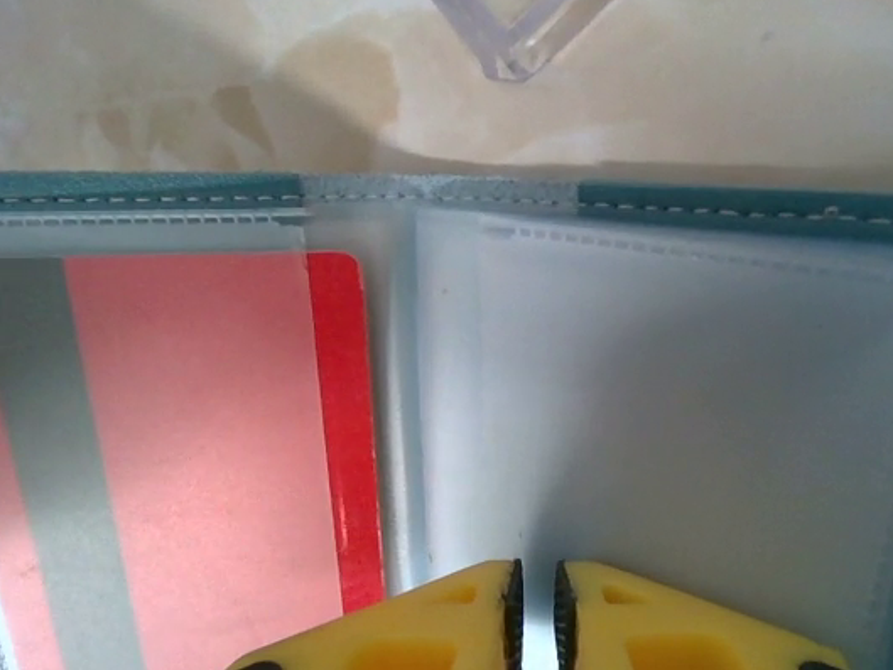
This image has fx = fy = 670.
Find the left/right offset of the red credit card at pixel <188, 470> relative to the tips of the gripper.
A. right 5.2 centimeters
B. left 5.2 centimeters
B
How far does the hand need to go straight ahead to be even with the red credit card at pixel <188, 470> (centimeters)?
1.0 centimeters.
